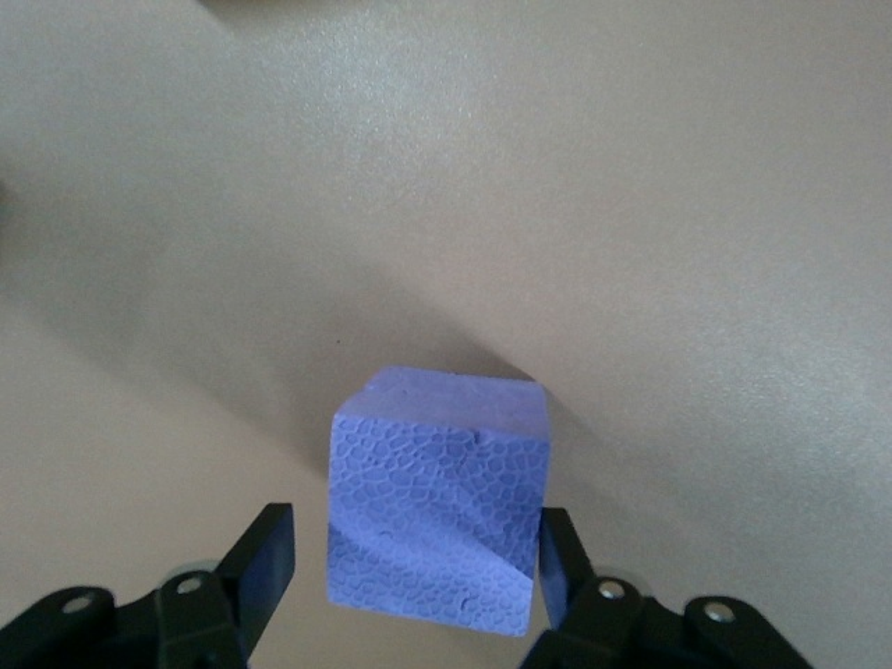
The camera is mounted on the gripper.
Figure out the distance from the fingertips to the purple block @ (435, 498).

2.7 centimetres, roughly.

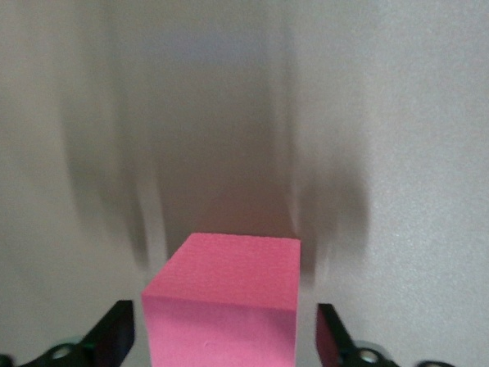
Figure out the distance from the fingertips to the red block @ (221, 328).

5.0 centimetres, roughly.

